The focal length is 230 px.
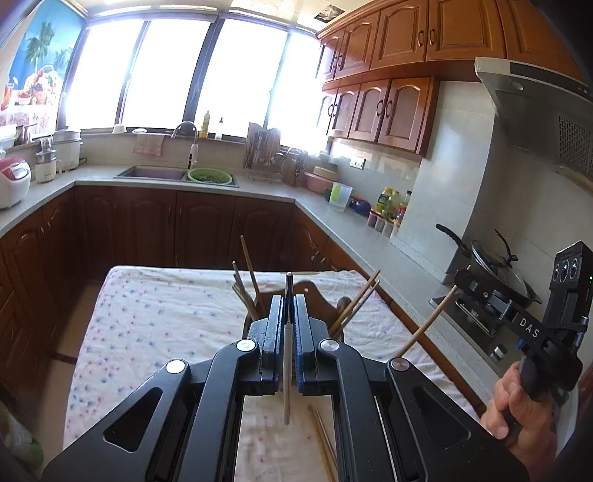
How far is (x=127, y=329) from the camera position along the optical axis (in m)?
0.350

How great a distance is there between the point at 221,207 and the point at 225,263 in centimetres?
38.1

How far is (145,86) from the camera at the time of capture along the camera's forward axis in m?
1.318

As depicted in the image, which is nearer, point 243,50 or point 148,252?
point 148,252

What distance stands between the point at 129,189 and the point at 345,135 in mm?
1379

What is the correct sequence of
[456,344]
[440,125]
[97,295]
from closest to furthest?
[456,344] → [440,125] → [97,295]

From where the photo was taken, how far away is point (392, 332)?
1.750ft

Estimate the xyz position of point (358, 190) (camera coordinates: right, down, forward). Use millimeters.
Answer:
(561, -404, 1663)

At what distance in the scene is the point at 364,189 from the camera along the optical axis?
1606 millimetres

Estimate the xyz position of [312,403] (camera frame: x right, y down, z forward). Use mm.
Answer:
(48, 275, 323)

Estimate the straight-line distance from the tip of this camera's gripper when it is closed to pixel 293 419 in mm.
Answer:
294

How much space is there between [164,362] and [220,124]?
1.755 m

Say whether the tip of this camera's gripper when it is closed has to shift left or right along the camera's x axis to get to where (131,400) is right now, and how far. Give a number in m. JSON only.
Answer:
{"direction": "left", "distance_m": 0.048}

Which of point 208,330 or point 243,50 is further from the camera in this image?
point 243,50

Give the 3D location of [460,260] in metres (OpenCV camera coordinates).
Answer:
(0.710, 0.071, 0.730)

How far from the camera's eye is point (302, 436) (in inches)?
10.25

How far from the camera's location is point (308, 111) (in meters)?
1.832

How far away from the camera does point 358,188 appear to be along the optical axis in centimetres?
167.6

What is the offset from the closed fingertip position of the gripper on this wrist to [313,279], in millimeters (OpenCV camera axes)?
(87, 73, 559)

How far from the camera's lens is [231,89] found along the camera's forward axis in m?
1.579

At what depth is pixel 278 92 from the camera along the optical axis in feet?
5.606

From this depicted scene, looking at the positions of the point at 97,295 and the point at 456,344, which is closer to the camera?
the point at 456,344

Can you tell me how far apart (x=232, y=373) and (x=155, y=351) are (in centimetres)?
37.6

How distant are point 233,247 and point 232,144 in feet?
2.699

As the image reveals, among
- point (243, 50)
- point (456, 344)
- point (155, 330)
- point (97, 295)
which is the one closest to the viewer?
point (155, 330)

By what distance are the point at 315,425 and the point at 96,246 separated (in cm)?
154.0

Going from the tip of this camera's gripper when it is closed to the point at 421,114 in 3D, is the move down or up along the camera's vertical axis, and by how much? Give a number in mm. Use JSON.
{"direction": "up", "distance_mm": 630}
